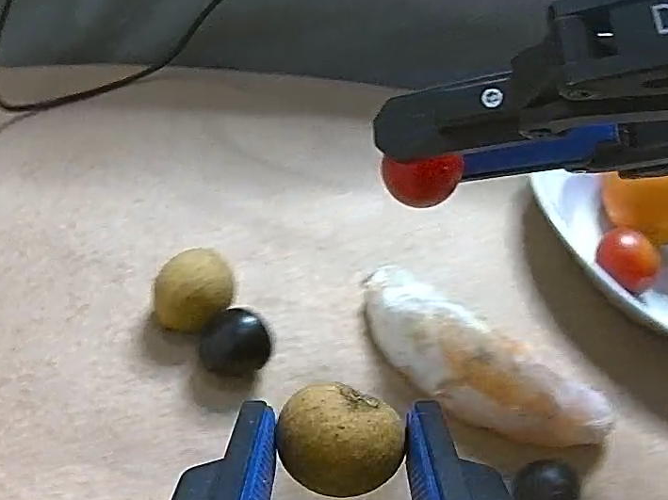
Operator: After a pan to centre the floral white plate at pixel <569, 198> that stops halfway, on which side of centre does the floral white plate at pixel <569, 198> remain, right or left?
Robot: Right
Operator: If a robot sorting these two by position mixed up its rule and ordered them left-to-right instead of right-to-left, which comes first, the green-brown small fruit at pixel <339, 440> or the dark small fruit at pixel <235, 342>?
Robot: The dark small fruit
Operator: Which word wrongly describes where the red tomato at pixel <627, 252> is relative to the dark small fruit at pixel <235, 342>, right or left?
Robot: Left
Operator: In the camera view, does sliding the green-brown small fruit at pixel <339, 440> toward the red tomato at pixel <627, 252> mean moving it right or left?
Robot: Right
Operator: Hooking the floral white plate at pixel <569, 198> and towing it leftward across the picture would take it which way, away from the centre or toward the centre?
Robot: Toward the centre
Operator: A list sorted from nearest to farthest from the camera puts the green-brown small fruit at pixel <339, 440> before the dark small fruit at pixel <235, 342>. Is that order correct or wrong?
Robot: Correct
